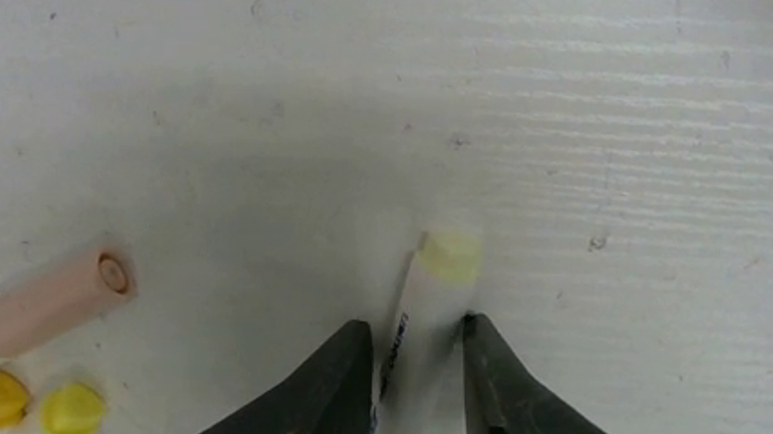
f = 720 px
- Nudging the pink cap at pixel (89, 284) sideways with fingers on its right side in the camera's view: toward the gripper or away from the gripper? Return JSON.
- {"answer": "away from the gripper"}
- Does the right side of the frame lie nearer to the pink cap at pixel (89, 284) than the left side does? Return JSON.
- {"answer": "no"}
